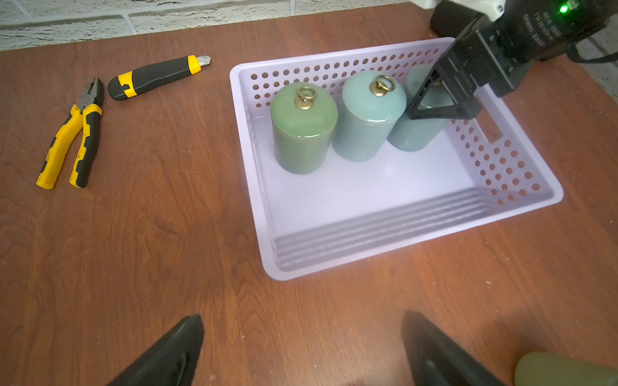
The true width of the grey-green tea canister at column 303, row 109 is 7 centimetres.
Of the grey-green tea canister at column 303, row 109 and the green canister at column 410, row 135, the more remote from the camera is the green canister.
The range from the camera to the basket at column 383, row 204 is 31 centimetres.
